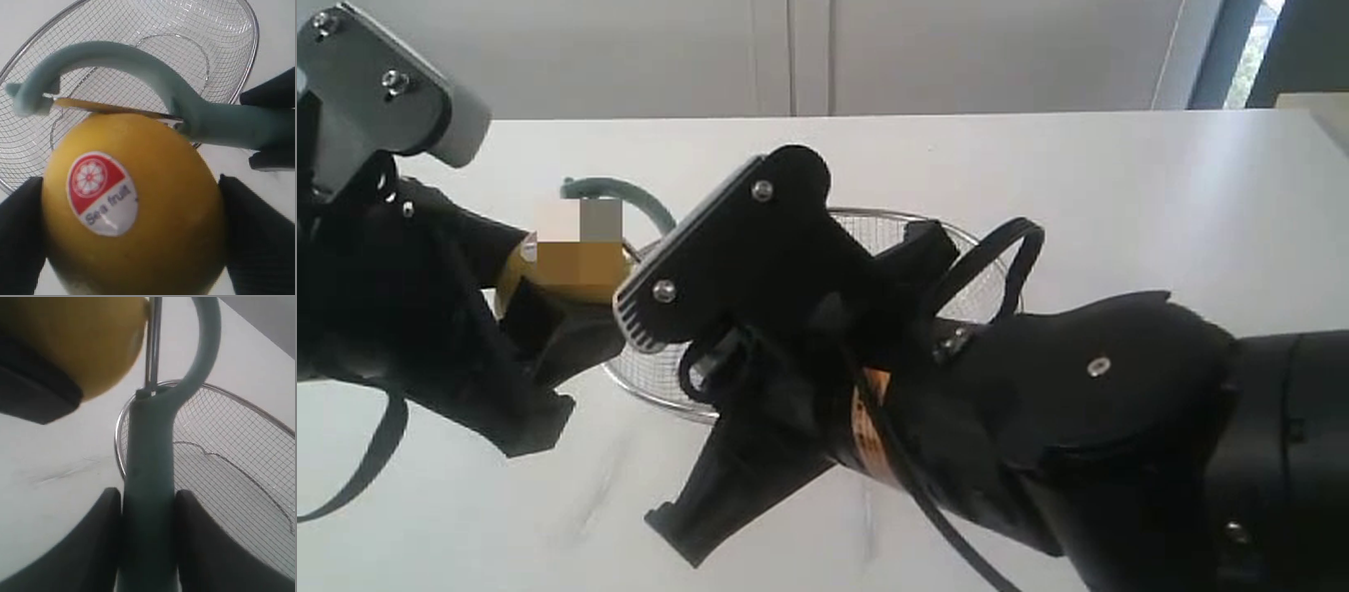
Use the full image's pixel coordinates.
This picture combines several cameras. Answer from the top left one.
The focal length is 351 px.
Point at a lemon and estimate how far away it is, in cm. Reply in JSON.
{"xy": [129, 202], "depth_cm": 9.1}
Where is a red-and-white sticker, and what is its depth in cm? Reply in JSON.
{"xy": [102, 192], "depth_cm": 9.2}
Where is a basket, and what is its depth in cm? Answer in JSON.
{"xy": [244, 20], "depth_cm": 37.4}
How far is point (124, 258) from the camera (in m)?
0.087
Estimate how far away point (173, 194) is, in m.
0.094
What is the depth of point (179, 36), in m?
0.434
